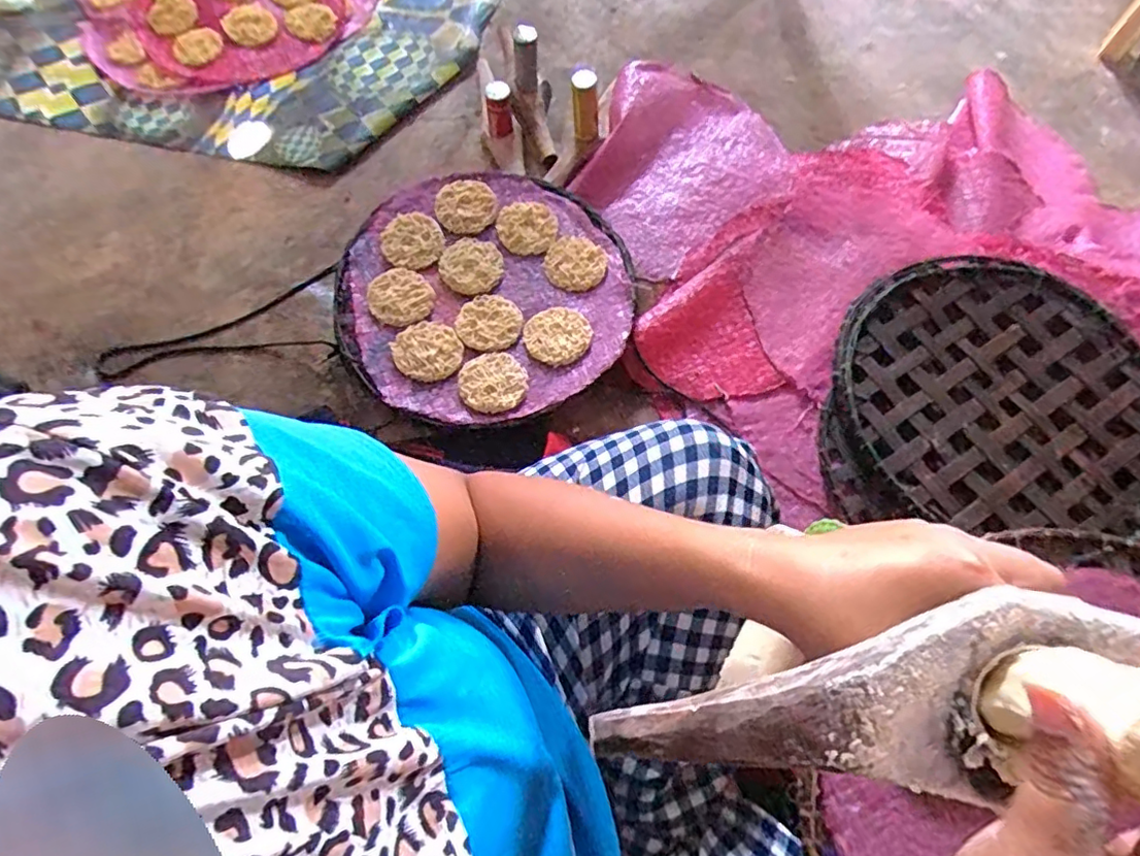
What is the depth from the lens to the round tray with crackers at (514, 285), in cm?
74.2
